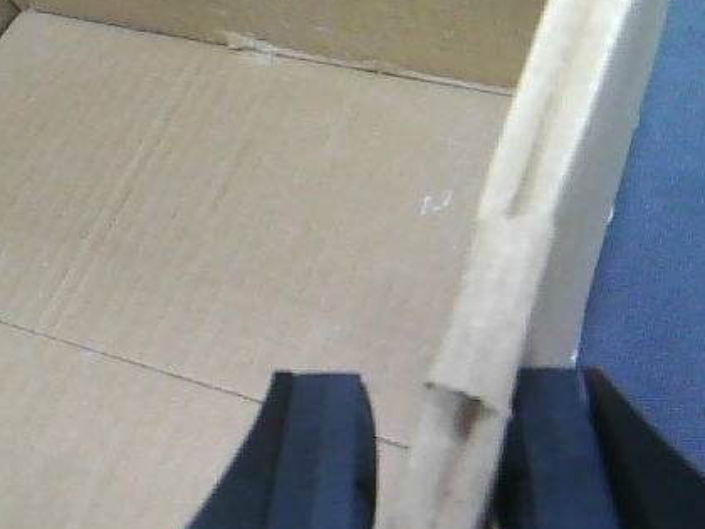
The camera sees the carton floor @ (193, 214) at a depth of 13.7 in.
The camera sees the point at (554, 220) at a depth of 3.8 in.
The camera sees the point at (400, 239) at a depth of 12.5 in.
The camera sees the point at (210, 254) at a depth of 13.3 in.
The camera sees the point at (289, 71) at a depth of 14.3 in.
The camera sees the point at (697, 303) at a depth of 17.7 in.
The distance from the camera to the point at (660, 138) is 18.1 in.
